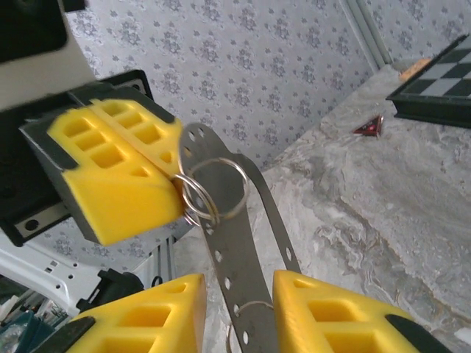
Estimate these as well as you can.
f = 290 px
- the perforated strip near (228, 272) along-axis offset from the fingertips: 0.007 m
